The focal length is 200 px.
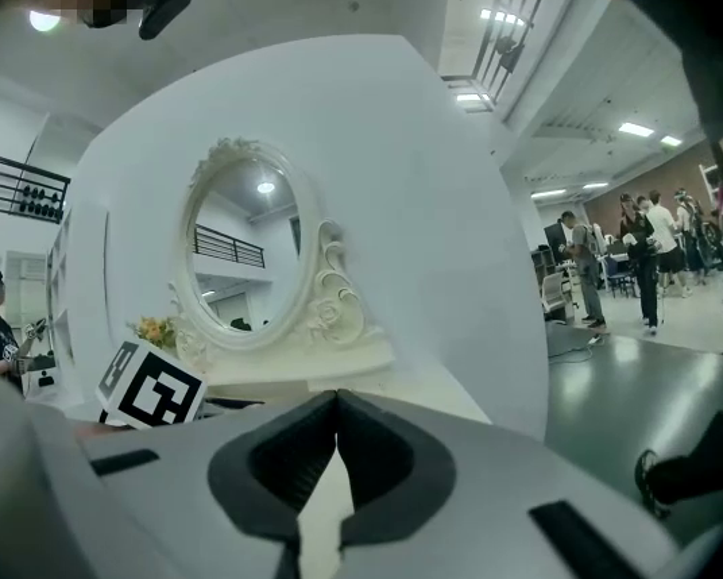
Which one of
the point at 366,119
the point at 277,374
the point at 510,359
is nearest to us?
the point at 277,374

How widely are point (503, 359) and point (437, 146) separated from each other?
61.6 cm

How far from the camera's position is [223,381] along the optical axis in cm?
40.6

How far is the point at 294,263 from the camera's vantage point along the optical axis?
54.6cm

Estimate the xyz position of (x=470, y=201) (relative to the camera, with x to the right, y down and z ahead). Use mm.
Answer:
(298, -236, 504)

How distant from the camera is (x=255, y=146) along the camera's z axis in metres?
0.505

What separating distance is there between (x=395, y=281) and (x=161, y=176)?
1068mm

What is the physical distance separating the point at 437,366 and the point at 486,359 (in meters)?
0.137

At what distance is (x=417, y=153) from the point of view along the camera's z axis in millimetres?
517

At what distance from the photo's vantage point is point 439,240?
1.650 feet

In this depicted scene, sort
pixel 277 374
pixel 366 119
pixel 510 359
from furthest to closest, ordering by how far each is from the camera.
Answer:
1. pixel 366 119
2. pixel 510 359
3. pixel 277 374

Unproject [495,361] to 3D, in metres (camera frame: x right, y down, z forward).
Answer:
(0.354, 0.184, 0.475)

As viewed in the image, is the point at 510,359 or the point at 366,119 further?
the point at 366,119

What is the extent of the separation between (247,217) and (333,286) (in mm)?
380

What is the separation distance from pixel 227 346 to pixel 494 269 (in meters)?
0.764

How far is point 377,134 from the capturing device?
1.716 ft

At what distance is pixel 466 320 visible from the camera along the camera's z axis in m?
0.487

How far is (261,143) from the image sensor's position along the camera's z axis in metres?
0.507

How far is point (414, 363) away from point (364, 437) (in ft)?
1.458

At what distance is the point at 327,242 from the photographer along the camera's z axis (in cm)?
49.4

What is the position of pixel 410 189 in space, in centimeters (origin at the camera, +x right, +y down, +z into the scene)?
(13.5, -26.6, 51.3)

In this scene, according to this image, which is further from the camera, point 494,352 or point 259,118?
point 259,118
